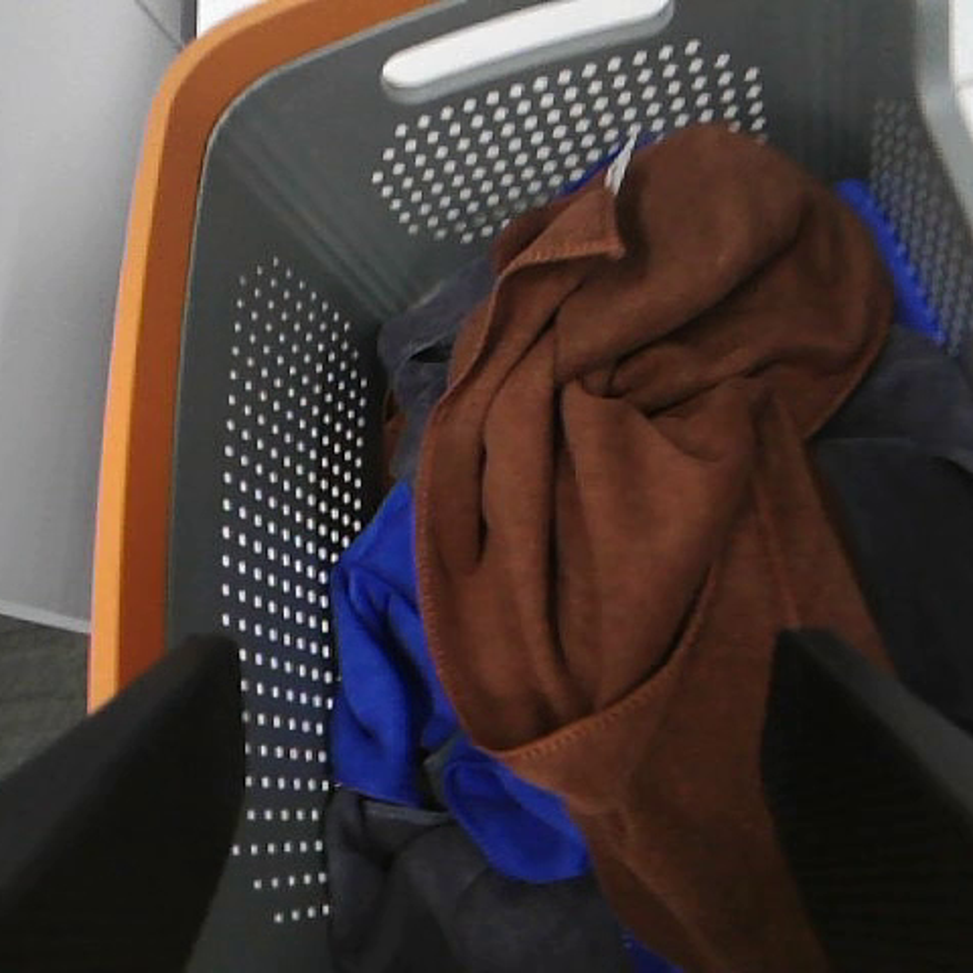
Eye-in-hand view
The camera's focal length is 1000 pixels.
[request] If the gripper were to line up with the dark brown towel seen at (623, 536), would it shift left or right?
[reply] right
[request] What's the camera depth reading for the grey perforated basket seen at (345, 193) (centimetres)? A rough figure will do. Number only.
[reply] 44
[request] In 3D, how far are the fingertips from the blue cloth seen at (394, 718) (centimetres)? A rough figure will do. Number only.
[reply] 27
